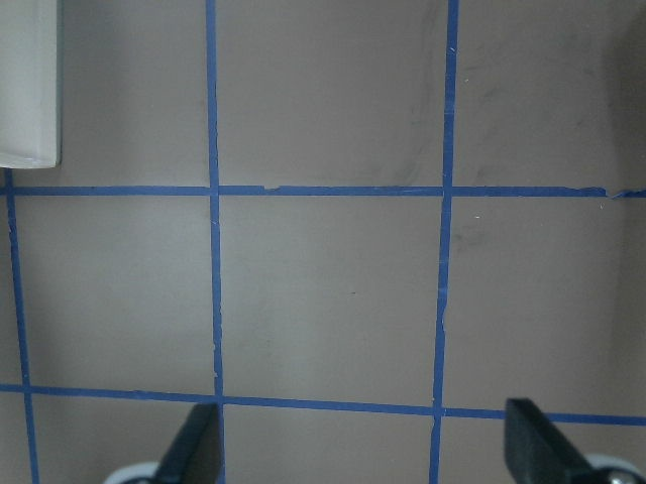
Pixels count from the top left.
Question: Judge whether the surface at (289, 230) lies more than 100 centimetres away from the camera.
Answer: No.

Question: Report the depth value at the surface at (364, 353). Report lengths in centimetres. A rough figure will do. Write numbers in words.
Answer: Fifty-one centimetres.

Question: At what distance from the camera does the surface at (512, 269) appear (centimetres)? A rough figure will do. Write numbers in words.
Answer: Forty-eight centimetres.

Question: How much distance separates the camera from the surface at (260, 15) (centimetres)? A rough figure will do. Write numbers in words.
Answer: Forty-seven centimetres.

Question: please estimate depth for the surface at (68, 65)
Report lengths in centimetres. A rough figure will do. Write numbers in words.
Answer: Fifty centimetres.

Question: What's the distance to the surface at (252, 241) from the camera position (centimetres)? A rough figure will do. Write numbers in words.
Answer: Fifty centimetres.

